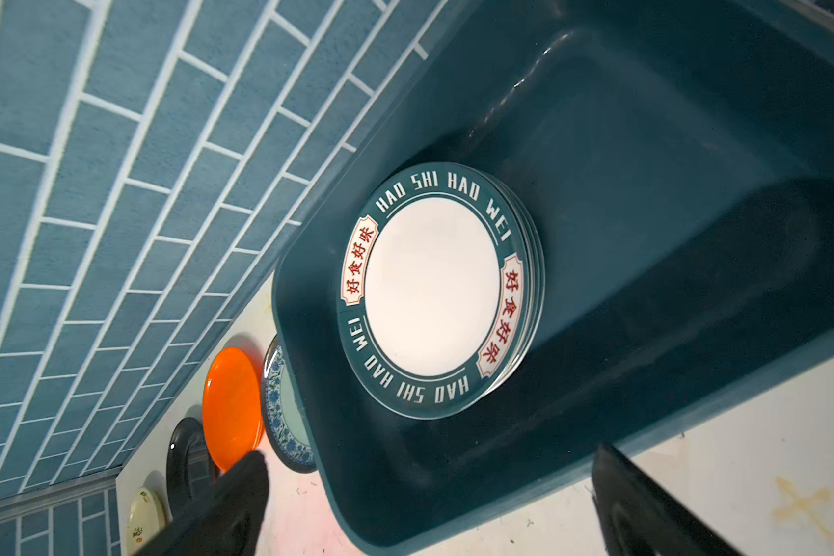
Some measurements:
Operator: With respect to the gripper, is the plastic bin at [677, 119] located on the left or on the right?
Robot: right
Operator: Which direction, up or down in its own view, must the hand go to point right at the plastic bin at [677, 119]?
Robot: up
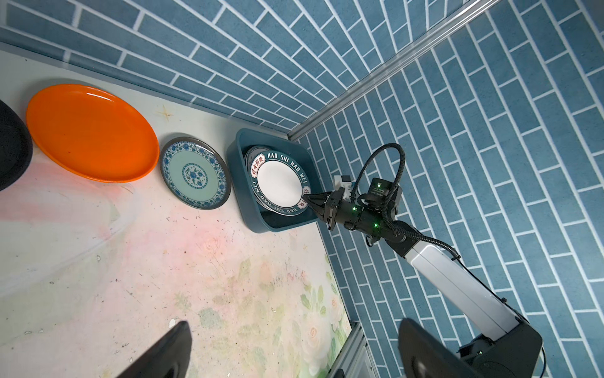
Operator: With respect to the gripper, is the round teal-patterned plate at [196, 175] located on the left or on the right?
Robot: left
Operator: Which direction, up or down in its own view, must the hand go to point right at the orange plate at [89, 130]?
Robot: up
